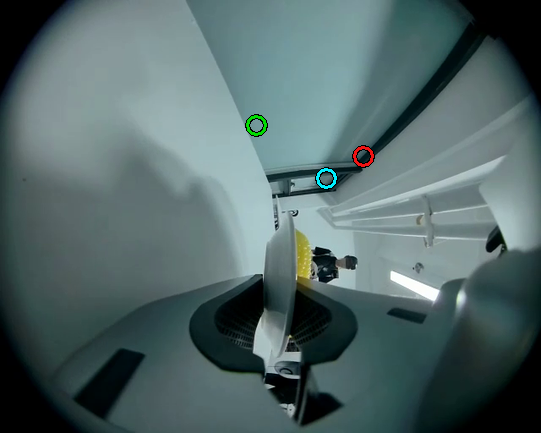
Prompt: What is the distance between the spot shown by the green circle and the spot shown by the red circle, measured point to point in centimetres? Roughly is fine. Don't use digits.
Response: One hundred six centimetres.

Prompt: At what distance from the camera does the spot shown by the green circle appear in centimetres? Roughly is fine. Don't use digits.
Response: Sixty-five centimetres.

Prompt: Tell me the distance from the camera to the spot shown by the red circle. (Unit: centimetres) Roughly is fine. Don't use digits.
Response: One hundred two centimetres.

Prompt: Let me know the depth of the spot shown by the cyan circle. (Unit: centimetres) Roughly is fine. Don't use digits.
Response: One hundred sixty-four centimetres.

